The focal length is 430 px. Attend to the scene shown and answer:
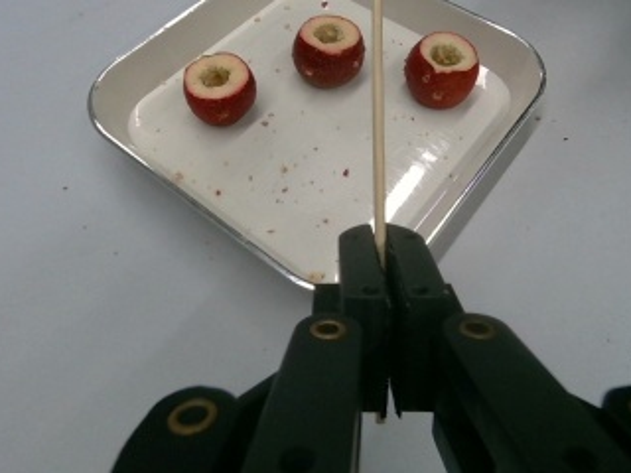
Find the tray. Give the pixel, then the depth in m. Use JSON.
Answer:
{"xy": [162, 67], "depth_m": 0.197}

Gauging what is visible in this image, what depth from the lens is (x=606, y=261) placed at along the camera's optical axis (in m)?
0.155

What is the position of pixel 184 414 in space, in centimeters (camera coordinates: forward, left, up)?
(5.8, 1.7, -2.4)

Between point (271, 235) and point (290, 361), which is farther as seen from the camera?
point (271, 235)

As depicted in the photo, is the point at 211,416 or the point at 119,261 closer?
the point at 211,416

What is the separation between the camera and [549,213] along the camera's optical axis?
0.165 m

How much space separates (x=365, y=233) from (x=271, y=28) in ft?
0.522

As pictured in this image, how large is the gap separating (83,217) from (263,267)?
0.246 ft

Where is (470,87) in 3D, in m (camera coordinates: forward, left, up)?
(0.178, -0.066, 0.063)

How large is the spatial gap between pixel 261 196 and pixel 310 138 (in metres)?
0.034

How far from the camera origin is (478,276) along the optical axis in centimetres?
15.4

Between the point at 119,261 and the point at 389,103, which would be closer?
the point at 119,261

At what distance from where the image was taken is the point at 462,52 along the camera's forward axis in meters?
0.176

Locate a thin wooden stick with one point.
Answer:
(379, 127)

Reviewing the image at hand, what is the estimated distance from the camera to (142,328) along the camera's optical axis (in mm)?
150

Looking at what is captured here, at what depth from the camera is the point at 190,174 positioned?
0.175m

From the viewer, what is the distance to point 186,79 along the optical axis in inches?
6.88

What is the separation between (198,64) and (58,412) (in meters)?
0.138

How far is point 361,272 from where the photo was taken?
0.272 feet
